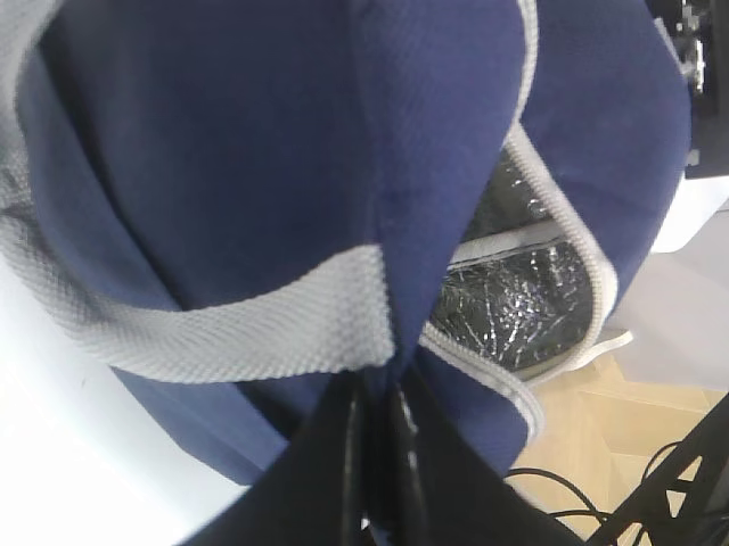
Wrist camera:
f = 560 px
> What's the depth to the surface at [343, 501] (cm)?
Around 7.0 cm.
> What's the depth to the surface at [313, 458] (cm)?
Around 8.0 cm.
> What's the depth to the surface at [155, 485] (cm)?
Around 26.1 cm.
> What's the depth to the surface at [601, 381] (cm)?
Around 144.9 cm.
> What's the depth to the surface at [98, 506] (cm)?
Around 24.9 cm.
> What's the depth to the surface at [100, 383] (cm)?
Around 25.3 cm.
